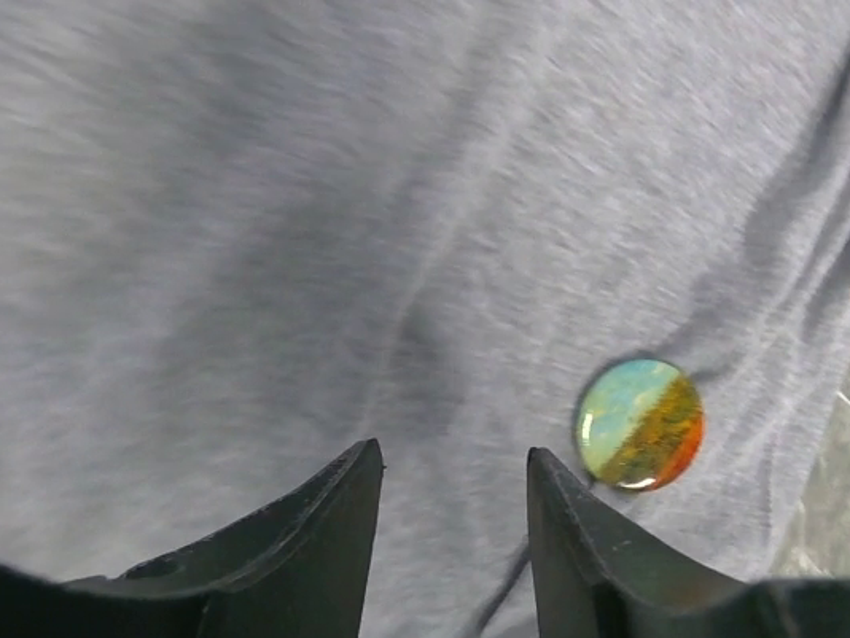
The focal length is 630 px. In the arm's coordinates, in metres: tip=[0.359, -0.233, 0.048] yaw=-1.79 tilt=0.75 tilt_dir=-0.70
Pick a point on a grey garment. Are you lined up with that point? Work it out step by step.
Grey garment: at (279, 231)
Going straight down, the gripper lands at: (413, 424)
Gap right in the image ≈ -0.033 m
Gap up in the image ≈ 0.053 m
Image right, in the arm's axes = (cos(yaw), sin(yaw)) = (cos(-1.79), sin(-1.79)) = (-0.217, -0.976)
Image up, in the arm's axes = (-sin(yaw), cos(yaw)) = (0.976, -0.217)
Move = gap right × image right + gap up × image up = -0.033 × (-0.217, -0.976) + 0.053 × (0.976, -0.217) = (0.059, 0.021) m
Target = tip + move = (0.359, -0.233) + (0.059, 0.021) = (0.418, -0.212) m
Distance to move = √(0.059² + 0.021²) = 0.063 m
Lined up (within 0.02 m)? 0.063 ≥ 0.02, so no
